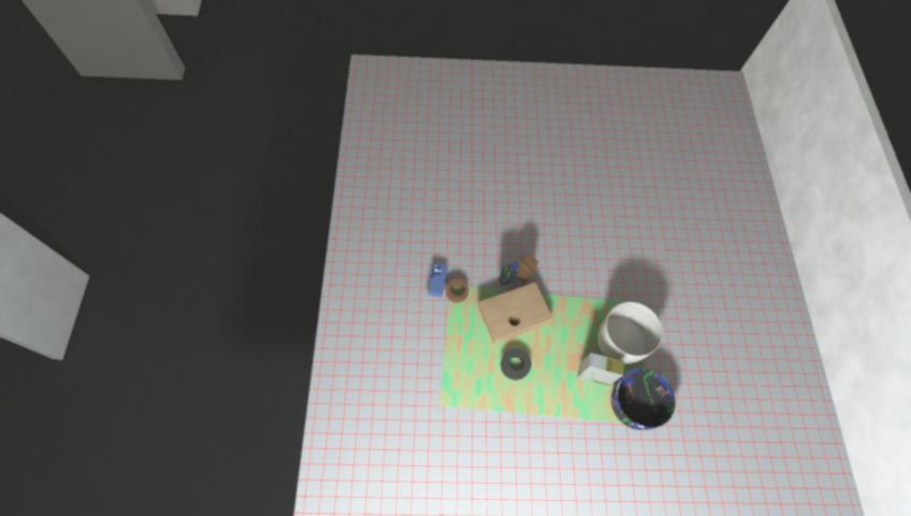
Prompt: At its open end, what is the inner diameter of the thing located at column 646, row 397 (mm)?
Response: 111

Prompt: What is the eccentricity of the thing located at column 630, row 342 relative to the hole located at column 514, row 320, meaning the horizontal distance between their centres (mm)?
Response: 233

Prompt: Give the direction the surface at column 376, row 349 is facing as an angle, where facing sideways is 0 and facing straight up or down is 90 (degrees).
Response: 90

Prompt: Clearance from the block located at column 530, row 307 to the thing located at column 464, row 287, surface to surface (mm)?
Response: 32

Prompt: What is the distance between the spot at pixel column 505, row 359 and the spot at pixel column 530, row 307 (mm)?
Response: 121

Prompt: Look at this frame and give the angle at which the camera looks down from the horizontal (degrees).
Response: 65

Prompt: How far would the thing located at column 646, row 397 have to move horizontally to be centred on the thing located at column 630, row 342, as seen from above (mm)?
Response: 130

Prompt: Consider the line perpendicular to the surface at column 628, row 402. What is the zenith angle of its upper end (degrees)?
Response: 0

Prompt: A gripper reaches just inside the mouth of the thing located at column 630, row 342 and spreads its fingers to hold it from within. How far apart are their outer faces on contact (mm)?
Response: 110

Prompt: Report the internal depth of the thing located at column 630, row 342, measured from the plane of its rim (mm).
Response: 81

